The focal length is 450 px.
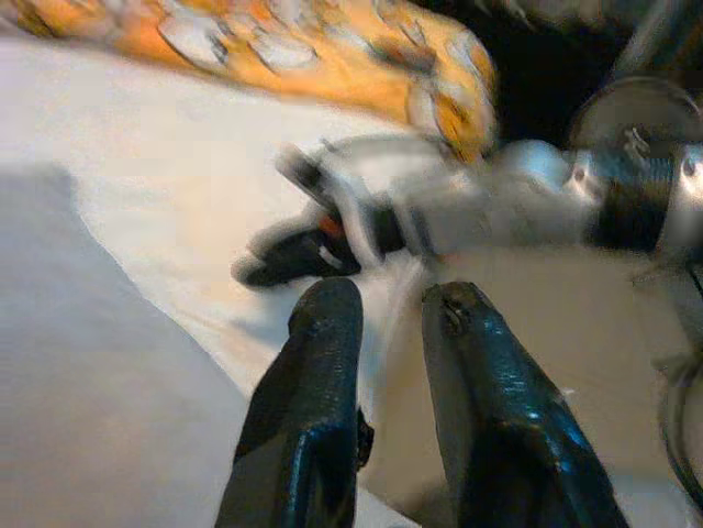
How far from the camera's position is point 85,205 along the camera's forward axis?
1.501ft

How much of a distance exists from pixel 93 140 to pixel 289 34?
1.462ft

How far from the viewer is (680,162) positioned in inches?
9.79

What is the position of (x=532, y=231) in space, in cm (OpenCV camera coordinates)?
(11.0, -2.1, 28.1)

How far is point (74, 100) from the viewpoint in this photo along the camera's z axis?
1.946ft

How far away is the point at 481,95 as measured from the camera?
0.914m

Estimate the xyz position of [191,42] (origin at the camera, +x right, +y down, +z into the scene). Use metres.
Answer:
(-0.265, -0.358, 0.716)

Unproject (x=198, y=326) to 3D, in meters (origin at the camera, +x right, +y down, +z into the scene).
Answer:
(-0.135, 0.051, 0.381)

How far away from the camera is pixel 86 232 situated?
43.1 centimetres

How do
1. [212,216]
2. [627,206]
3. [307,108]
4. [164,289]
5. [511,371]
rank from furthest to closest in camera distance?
[307,108], [212,216], [164,289], [627,206], [511,371]

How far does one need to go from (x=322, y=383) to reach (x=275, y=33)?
2.898ft

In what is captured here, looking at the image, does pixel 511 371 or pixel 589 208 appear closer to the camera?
pixel 511 371

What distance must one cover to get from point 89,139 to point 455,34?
0.835 metres

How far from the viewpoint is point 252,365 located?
1.202 feet

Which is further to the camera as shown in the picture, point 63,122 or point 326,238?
point 63,122

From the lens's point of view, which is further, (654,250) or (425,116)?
(425,116)

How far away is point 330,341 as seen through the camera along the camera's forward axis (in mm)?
74

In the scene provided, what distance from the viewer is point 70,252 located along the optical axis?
405 mm

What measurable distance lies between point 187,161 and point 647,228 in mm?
486

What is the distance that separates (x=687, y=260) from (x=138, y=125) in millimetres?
600

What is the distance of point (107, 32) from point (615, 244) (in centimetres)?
76.6

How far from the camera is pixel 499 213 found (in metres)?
0.286

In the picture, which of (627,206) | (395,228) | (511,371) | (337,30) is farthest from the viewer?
(337,30)
